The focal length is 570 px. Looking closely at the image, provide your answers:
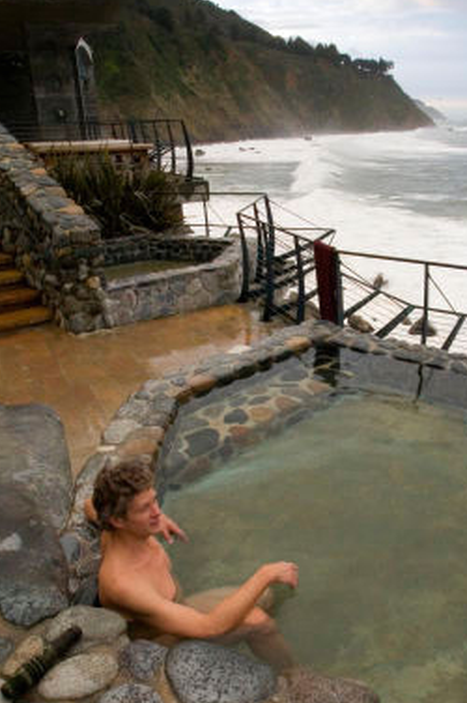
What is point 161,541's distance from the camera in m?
3.33

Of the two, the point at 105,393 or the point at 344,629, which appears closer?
the point at 344,629

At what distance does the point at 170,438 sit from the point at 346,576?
70.7 inches

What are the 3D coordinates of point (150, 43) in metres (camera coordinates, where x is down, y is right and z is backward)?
(-32.60, -8.67, -63.83)

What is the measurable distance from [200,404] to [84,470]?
127 centimetres

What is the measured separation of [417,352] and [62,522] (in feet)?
11.8

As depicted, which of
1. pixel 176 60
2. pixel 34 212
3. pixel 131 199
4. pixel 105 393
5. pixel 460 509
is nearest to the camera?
pixel 460 509

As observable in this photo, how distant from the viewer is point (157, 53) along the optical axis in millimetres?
64167

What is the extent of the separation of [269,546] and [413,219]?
25.2 metres

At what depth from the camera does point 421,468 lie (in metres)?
3.92

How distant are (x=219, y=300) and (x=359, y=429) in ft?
13.1

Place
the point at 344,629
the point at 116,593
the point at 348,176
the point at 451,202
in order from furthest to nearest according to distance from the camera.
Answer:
the point at 348,176 > the point at 451,202 > the point at 344,629 > the point at 116,593

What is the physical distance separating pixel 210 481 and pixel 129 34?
6795 cm

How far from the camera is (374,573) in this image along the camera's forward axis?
121 inches

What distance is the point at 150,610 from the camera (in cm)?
225

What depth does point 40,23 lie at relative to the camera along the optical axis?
13990mm

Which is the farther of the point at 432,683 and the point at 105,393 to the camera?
the point at 105,393

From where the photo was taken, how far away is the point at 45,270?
699 cm

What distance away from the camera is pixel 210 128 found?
6755 cm

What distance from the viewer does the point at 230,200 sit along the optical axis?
29343 millimetres

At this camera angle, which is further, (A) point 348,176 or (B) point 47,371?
(A) point 348,176

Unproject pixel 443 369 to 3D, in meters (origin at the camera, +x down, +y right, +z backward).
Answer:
(0.17, 1.95, -5.15)

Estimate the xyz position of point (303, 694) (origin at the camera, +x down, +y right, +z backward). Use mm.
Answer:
(1250, 256, -1982)
